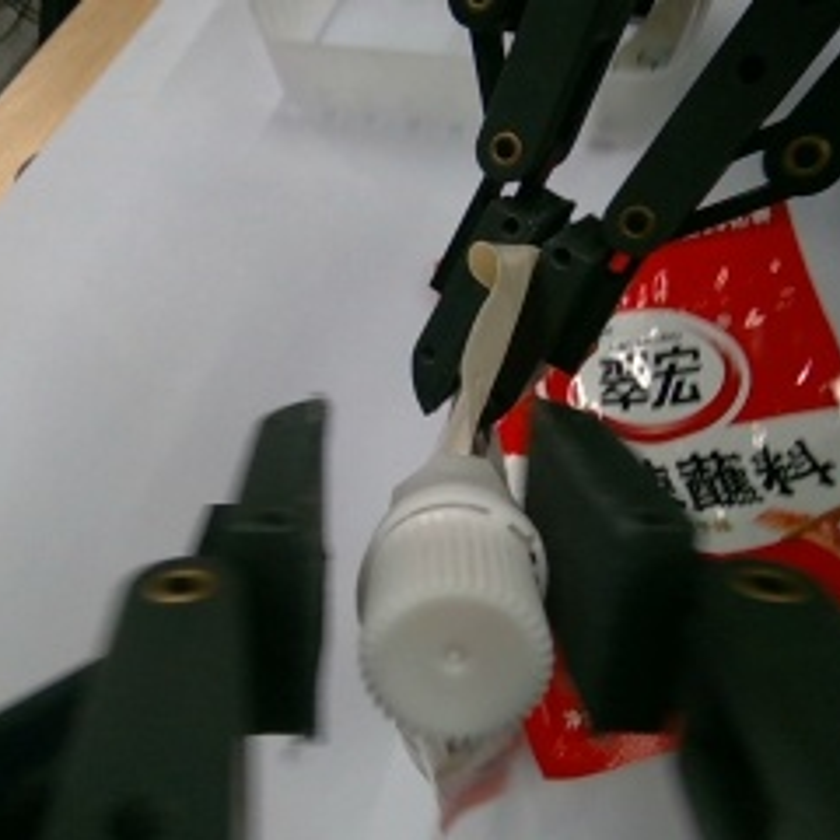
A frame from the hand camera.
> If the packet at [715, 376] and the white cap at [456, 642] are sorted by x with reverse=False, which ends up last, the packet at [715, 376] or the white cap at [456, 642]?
the packet
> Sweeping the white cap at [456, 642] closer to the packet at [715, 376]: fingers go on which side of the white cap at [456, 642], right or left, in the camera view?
left
